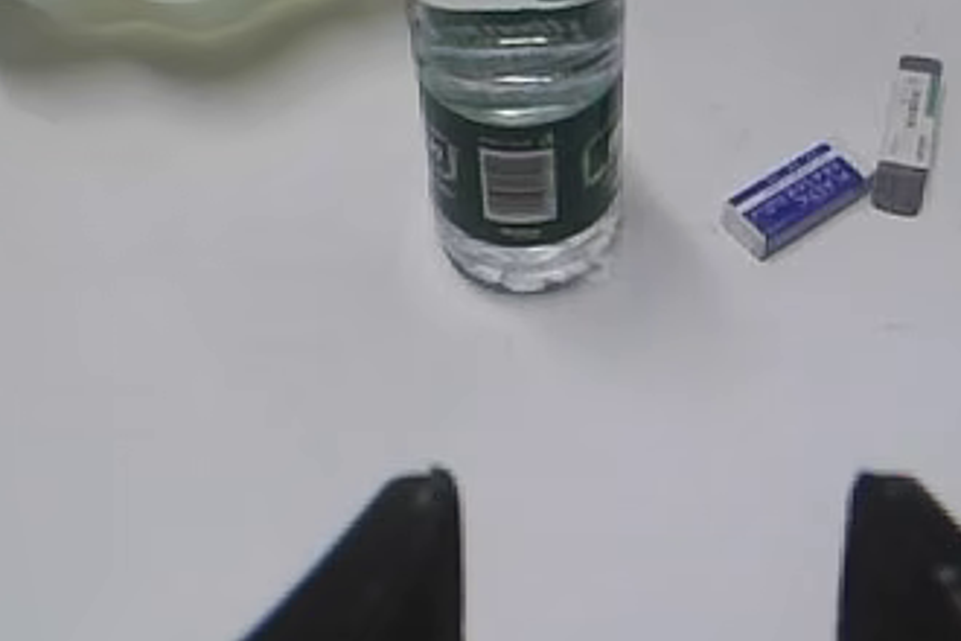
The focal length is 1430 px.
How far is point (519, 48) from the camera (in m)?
0.366
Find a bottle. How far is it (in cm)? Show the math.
Position in the image: (513, 42)
Edge pixels: (409, 8), (624, 8)
Size in pixels = 624 − 409 = 215 px
Real size ≈ 5.6 cm
Distance from the camera = focal length × real size / size in pixels = 1430 × 5.6 / 215 = 37.2 cm
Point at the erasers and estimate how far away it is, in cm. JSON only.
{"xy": [799, 199], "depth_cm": 45.4}
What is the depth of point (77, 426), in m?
0.408
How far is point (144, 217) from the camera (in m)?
0.460
